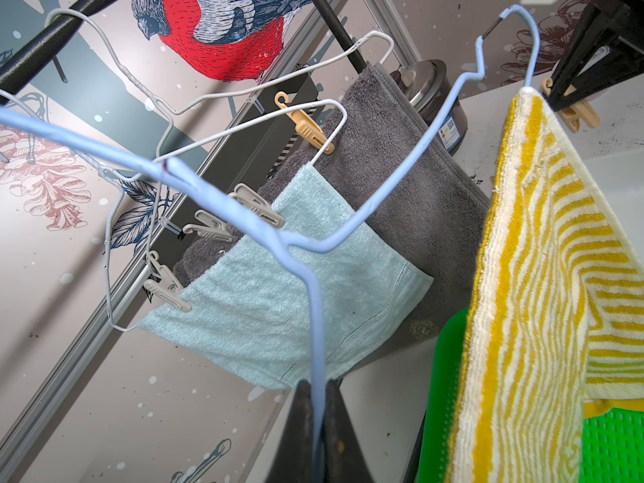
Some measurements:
In camera coordinates, point (209, 296) has a depth of 0.310m.
In camera coordinates, point (60, 167) has a depth of 0.425m.
In camera coordinates, point (572, 199) has a depth of 0.187m.
